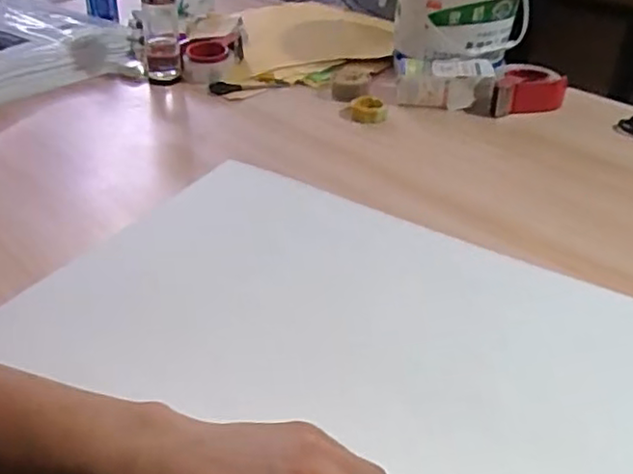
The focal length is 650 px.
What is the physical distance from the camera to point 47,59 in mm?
1224

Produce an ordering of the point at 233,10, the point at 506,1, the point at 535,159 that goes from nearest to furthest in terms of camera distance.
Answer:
the point at 535,159
the point at 506,1
the point at 233,10

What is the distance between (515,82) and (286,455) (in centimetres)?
101.1

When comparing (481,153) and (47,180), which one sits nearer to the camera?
(47,180)

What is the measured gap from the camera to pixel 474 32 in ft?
3.964

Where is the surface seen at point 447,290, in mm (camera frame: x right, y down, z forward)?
(118, 48, 594)

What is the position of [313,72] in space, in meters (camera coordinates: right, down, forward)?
(-0.007, -0.332, 1.298)

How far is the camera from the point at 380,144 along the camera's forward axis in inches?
43.14

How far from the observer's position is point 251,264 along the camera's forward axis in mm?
600

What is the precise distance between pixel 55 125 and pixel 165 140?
7.79 inches

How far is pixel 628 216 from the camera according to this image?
930 millimetres

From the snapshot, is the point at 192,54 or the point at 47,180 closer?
the point at 47,180

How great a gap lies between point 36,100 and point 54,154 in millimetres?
226

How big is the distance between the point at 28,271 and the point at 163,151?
337 millimetres

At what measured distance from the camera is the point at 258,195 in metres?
0.666

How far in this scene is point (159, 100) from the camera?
119.7 centimetres

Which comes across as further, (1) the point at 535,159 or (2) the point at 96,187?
(1) the point at 535,159

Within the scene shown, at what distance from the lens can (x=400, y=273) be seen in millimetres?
605

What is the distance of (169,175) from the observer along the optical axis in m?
0.965

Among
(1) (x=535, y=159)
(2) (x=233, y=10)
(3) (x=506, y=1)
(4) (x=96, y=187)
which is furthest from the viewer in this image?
(2) (x=233, y=10)

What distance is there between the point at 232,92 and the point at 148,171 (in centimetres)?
31.1

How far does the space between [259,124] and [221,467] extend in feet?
2.871

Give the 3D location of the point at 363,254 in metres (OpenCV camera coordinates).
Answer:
(0.044, 0.017, 0.611)
